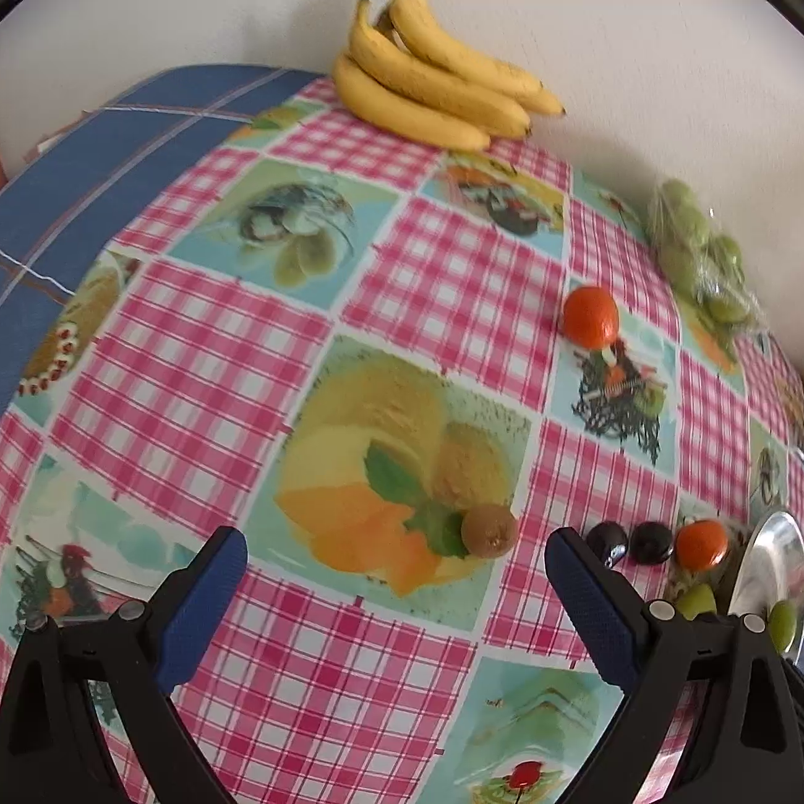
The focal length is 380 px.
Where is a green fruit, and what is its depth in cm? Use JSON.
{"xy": [696, 601], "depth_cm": 15.7}
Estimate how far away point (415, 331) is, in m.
0.199
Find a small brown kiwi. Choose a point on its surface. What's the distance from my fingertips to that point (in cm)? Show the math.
Where the fingertips would meet: pixel (392, 524), depth ≈ 13.1 cm
Small brown kiwi: pixel (489, 531), depth ≈ 15.1 cm
Forward = object depth − fingertip depth = 15.1 − 13.1 = 2.0 cm
Right of the fingertips ≈ 4.0 cm
Down from the fingertips ≈ 1.0 cm
Total distance = √(forward² + right² + down²) = √(2.0² + 4.0² + 1.0²) = 4.6 cm
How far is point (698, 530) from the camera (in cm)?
17.3
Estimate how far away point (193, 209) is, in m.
0.199
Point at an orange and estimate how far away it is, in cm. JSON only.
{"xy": [589, 325], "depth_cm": 19.6}
